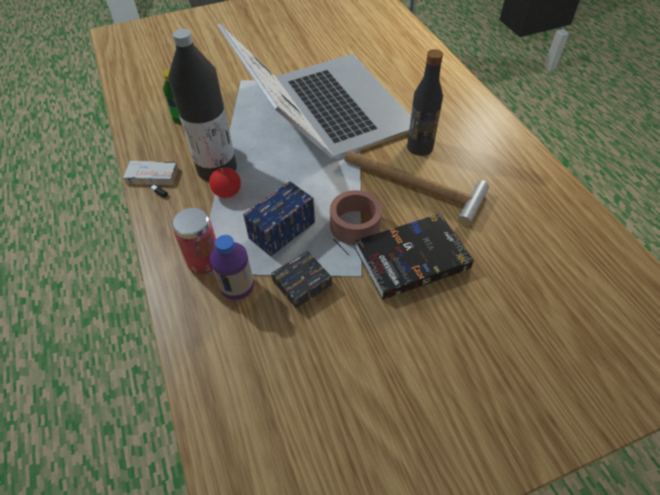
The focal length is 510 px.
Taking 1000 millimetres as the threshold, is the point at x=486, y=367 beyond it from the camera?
nope
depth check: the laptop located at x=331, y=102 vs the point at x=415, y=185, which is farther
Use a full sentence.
Of the laptop located at x=331, y=102 and the point at x=415, y=185, the one farther from the camera is the laptop located at x=331, y=102.
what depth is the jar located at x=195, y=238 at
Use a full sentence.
The depth at the jar located at x=195, y=238 is 857 millimetres.
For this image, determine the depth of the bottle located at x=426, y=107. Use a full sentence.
By my estimate, the bottle located at x=426, y=107 is 1026 millimetres from the camera.
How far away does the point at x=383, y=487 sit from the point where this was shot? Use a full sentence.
Along the camera's viewing axis, the point at x=383, y=487 is 714 millimetres out.
